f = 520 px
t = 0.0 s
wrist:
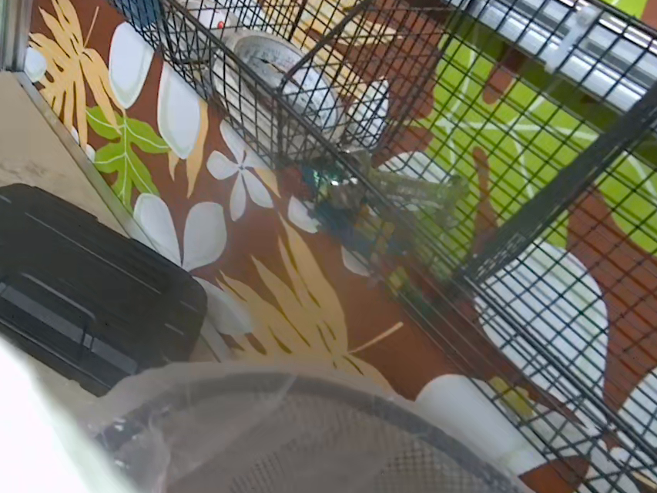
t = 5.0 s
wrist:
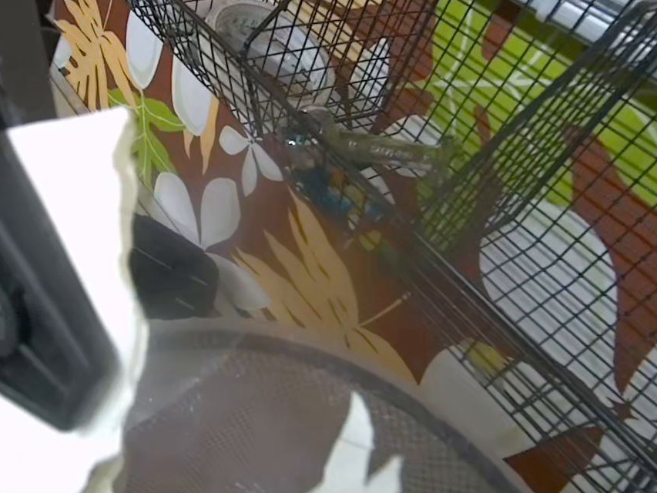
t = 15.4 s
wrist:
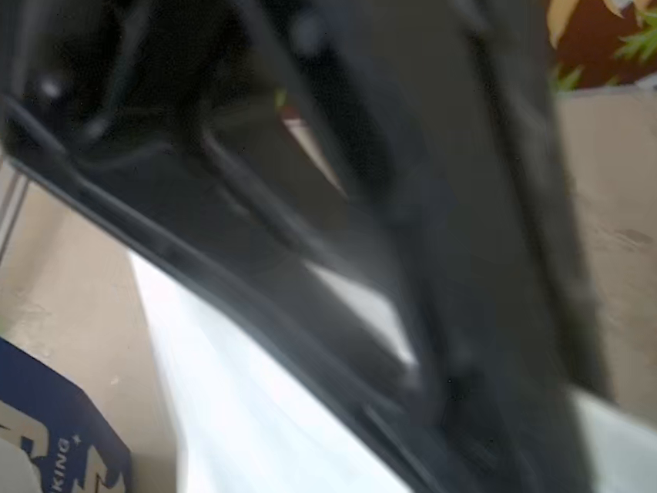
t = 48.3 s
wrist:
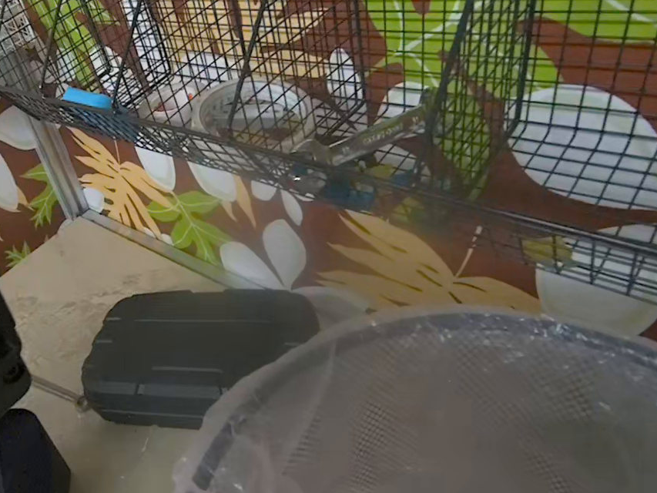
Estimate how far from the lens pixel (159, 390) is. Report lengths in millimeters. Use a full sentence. The camera is separated from pixel (159, 390) by 494 millimeters.
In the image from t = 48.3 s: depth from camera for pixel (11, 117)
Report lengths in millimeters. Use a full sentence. Pixel (11, 117) sits 751 millimeters from the camera.
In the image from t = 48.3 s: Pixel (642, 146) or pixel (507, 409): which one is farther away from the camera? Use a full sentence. Comparing how far pixel (642, 146) and pixel (507, 409) are from the camera, the farther is pixel (642, 146).
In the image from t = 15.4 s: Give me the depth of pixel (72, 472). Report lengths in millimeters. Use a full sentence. From the lens, pixel (72, 472) is about 245 millimeters away.
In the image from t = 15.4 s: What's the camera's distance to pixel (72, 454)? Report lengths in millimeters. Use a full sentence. Measured from the camera, pixel (72, 454) is 249 millimeters away.
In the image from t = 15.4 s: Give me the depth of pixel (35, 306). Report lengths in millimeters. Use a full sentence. Pixel (35, 306) is at a depth of 421 millimeters.
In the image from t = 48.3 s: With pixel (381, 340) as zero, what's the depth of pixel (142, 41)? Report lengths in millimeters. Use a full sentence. Behind pixel (381, 340), at a greater camera distance, sits pixel (142, 41), by 281 millimeters.
